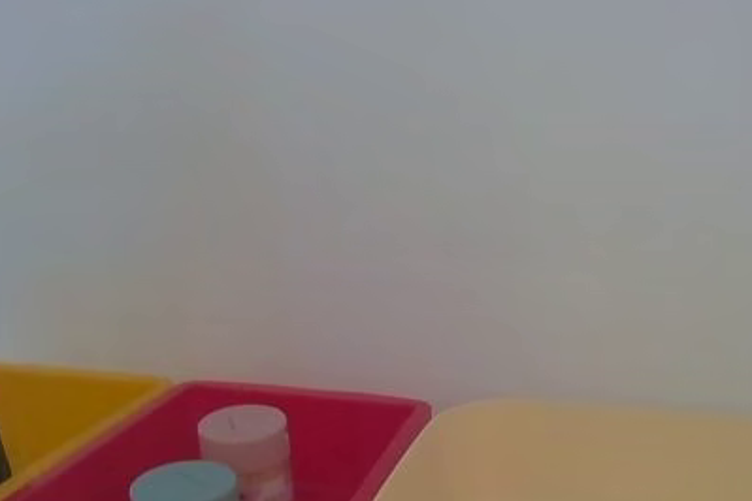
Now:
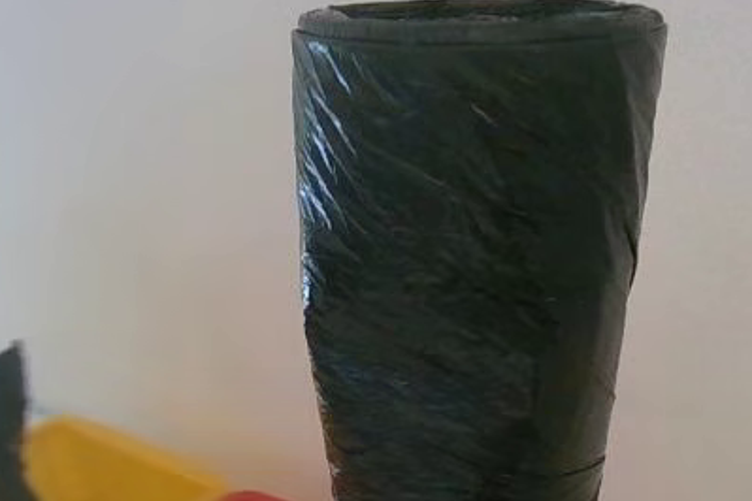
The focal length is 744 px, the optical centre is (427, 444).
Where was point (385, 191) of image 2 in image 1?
moved
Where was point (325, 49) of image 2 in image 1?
moved
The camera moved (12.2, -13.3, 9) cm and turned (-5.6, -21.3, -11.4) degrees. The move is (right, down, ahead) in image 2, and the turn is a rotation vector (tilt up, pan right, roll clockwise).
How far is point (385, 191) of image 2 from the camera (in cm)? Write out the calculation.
In image 1: it moved, so can't triangulate
Depth ≈ 8.8 cm
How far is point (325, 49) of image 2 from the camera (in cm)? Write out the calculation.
In image 1: it moved, so can't triangulate
Depth ≈ 8.5 cm
